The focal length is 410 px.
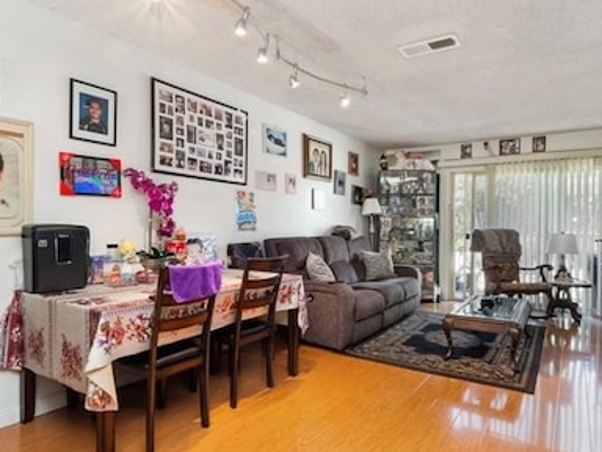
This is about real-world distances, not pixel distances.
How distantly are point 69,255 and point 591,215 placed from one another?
5573 millimetres

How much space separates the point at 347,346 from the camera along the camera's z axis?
361 centimetres

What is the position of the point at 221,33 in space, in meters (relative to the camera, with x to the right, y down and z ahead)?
(-0.51, -1.26, 2.67)

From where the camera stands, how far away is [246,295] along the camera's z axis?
106 inches

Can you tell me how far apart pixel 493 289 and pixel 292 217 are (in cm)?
246

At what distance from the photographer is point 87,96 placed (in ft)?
8.72

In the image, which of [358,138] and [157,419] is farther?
[358,138]

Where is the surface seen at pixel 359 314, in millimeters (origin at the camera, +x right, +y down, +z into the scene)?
(539, 799, 3662)

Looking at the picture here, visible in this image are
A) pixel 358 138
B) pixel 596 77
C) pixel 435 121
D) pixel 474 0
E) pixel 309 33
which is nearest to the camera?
pixel 474 0

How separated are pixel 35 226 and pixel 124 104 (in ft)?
3.49

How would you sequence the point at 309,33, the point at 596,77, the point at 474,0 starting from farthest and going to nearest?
the point at 596,77
the point at 309,33
the point at 474,0

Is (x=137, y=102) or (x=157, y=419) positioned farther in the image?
(x=137, y=102)

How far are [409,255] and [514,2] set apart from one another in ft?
13.5

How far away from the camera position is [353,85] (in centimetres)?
357

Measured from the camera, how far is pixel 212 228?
11.7 ft

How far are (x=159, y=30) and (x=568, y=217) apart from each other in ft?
16.7

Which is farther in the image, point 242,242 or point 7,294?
point 242,242

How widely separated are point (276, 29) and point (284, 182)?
6.68ft

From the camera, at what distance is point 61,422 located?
2404 mm

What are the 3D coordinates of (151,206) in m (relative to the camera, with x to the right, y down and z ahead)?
(-1.07, -0.14, 2.99)

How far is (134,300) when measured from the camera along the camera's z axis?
208 cm

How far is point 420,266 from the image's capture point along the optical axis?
19.0 ft

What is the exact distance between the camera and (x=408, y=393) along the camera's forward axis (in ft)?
8.91
